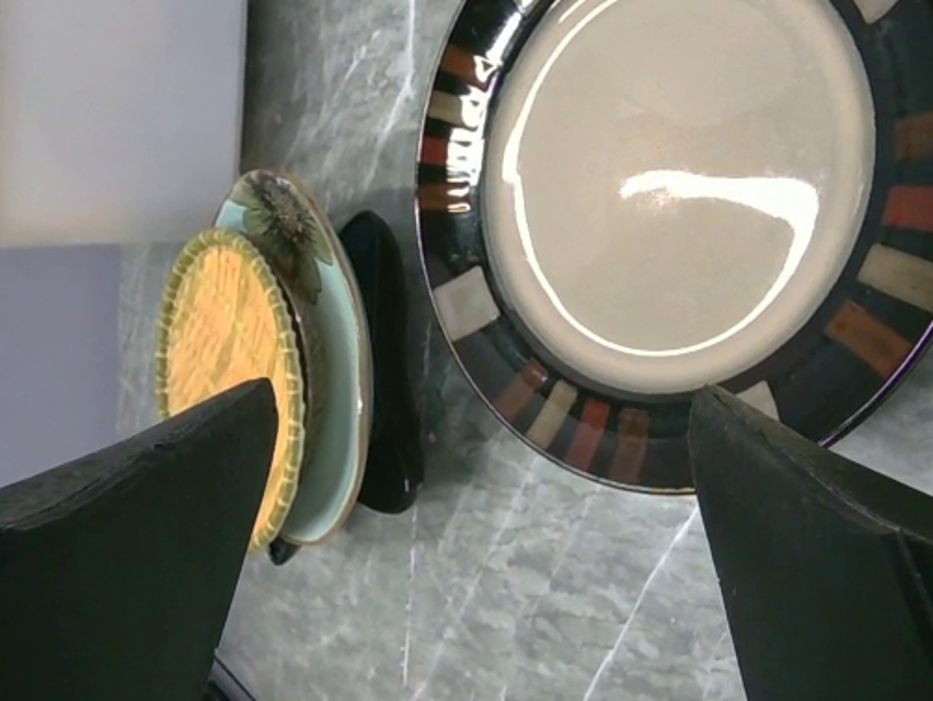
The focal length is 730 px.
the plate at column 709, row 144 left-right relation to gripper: Right.
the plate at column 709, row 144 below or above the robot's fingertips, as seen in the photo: Above.
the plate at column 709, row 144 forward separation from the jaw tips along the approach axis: 4.7 inches.
